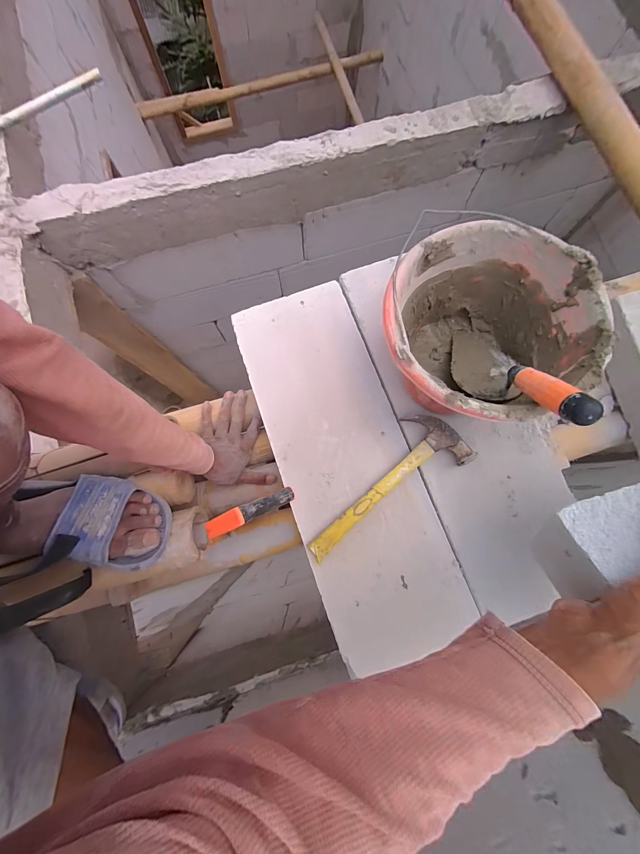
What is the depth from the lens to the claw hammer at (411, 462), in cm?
45.7
